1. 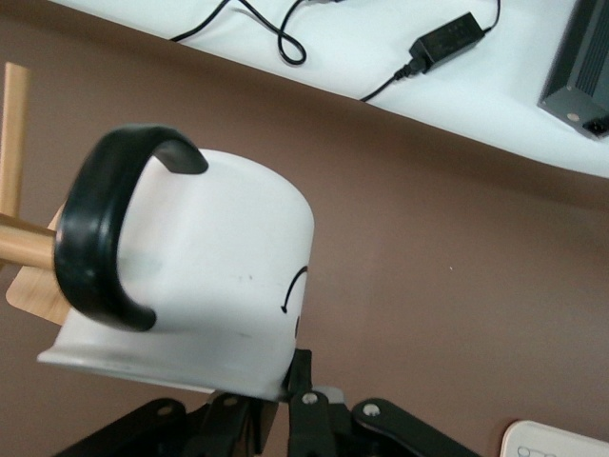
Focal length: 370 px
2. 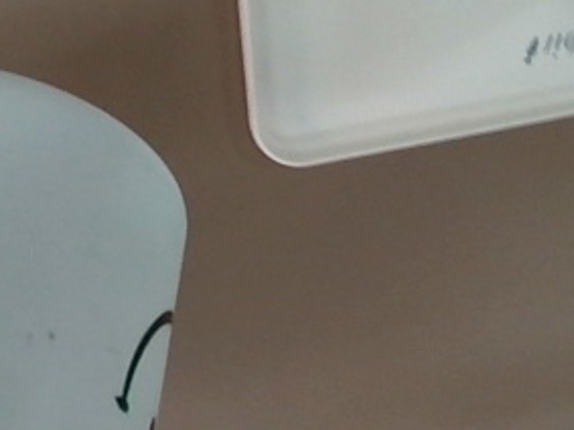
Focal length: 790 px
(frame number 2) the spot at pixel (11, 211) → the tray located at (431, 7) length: 413 mm.
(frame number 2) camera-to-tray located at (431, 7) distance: 500 mm.
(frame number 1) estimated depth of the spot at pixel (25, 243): 130 mm.
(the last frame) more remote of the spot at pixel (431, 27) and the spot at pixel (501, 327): The spot at pixel (501, 327).
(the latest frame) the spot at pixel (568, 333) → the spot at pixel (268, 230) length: 279 mm.
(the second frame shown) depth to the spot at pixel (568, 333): 657 mm.
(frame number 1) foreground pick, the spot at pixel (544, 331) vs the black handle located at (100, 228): The black handle located at (100, 228).
